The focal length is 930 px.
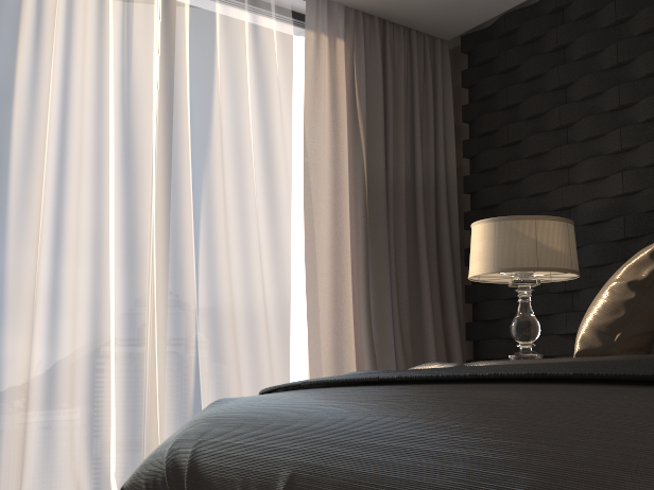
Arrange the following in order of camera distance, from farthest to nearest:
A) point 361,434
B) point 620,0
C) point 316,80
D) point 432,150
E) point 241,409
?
1. point 432,150
2. point 316,80
3. point 620,0
4. point 241,409
5. point 361,434

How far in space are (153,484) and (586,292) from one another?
95.2 inches

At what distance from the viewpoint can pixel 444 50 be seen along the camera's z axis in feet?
17.3

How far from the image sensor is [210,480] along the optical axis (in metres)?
2.04

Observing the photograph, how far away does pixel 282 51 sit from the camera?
15.2ft

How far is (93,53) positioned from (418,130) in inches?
68.0

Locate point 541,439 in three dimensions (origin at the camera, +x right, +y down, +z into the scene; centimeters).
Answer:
(29, 26, 123)

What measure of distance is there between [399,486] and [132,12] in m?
3.15

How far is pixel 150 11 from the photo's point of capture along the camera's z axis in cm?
416

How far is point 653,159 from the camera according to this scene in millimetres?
3804

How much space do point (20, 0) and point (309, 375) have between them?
2.01 m

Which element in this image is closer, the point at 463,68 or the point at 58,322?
the point at 58,322

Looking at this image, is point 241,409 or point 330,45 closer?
point 241,409

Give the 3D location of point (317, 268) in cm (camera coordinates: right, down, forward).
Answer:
(-4, 11, 455)

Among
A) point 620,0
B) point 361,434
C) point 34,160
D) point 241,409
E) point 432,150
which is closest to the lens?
point 361,434

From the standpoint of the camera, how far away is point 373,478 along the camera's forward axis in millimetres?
1487

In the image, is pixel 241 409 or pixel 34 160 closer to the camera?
pixel 241 409

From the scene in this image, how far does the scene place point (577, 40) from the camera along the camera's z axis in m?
4.30

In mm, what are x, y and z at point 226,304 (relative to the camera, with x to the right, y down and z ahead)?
(-431, 263, 4236)

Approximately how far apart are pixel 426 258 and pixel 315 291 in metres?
0.66

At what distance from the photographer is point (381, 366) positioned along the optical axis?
461 centimetres

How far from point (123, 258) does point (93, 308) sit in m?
0.26

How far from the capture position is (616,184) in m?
4.00
